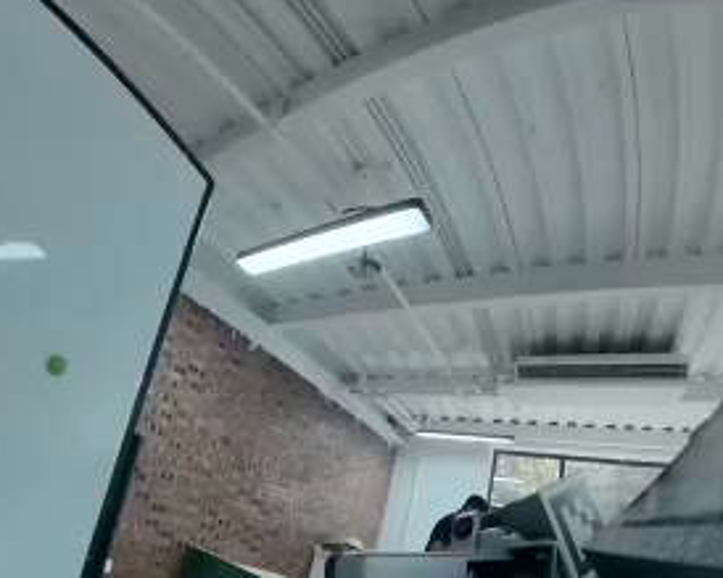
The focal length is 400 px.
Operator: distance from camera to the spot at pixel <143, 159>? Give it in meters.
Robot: approximately 0.804 meters
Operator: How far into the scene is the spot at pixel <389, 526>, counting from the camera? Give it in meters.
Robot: approximately 6.644 meters
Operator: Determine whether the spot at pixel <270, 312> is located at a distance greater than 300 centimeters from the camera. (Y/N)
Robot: Y
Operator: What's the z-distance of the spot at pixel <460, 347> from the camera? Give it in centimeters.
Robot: approximately 515.1 centimeters
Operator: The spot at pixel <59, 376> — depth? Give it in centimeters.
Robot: approximately 52.6 centimeters
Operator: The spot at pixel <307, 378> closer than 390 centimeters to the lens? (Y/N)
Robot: N
